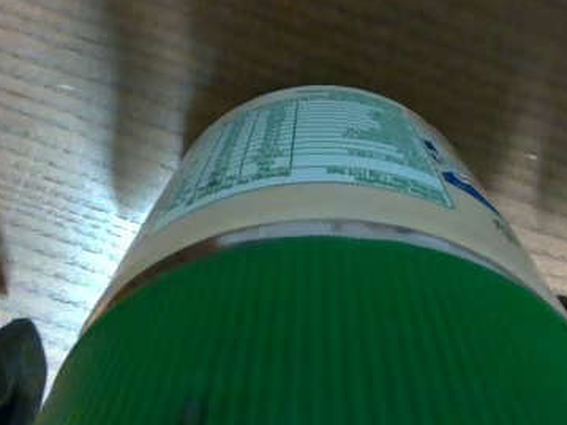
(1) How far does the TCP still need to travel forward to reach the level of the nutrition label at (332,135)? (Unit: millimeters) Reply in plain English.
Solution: The approach-axis offset between the TCP and the nutrition label at (332,135) is 6 mm.
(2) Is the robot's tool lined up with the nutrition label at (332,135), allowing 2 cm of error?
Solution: No
